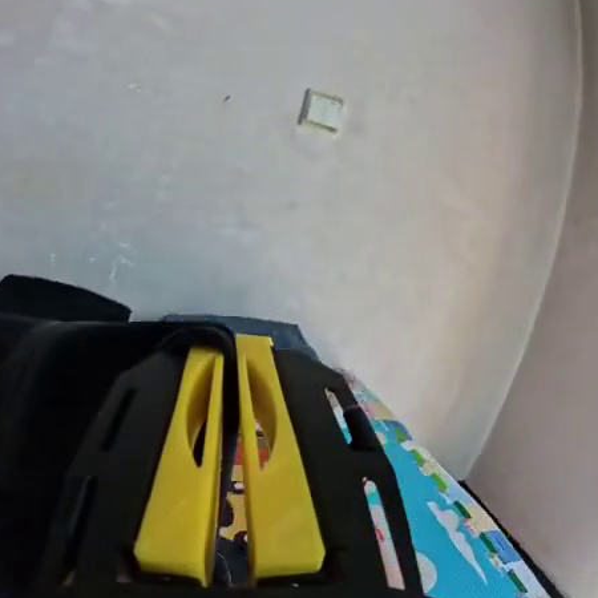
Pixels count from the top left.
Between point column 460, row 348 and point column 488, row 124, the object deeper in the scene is point column 460, row 348.
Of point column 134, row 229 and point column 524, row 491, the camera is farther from point column 524, row 491.
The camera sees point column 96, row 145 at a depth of ninety-five centimetres.
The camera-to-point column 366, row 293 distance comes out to one hundred thirty-seven centimetres.
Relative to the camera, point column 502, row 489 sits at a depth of one hundred seventy-six centimetres.
